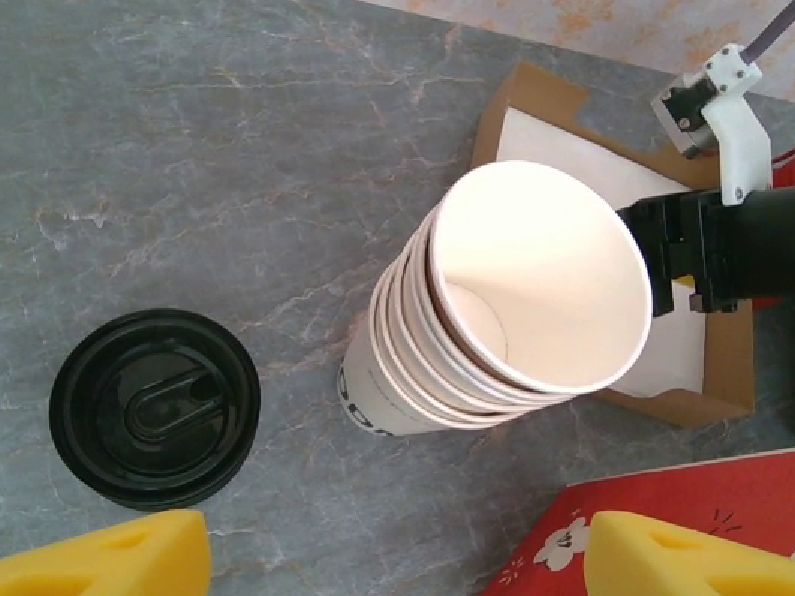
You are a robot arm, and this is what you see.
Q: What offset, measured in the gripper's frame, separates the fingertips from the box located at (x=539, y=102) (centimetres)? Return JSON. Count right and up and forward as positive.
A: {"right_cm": 10.7, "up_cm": 2.7, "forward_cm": 40.7}
